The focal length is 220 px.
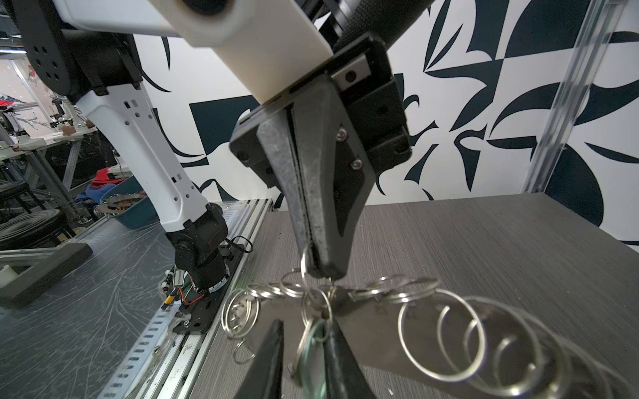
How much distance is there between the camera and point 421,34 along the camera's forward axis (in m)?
0.481

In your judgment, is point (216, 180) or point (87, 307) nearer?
point (87, 307)

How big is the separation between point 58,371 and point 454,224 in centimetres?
75.4

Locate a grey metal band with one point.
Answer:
(377,328)

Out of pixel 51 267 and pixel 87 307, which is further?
pixel 51 267

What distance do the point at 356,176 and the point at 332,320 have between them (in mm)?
70

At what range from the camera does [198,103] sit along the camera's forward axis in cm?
59.9

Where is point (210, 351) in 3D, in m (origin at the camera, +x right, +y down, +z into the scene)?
(-0.145, 0.213, 0.340)

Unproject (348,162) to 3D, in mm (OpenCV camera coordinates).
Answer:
(23, -20, 121)

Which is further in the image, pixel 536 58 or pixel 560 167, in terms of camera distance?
pixel 560 167

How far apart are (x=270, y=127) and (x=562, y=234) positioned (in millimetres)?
618

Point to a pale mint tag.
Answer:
(311, 351)

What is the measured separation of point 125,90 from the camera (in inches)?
11.45

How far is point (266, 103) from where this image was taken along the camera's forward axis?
137mm

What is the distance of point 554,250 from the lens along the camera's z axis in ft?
1.335

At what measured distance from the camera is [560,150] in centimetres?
52.9

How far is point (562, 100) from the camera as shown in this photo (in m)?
0.498

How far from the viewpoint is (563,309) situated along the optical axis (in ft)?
1.051

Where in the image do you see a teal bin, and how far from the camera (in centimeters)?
[129, 213], 63.0 centimeters

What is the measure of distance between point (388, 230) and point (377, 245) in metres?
0.059
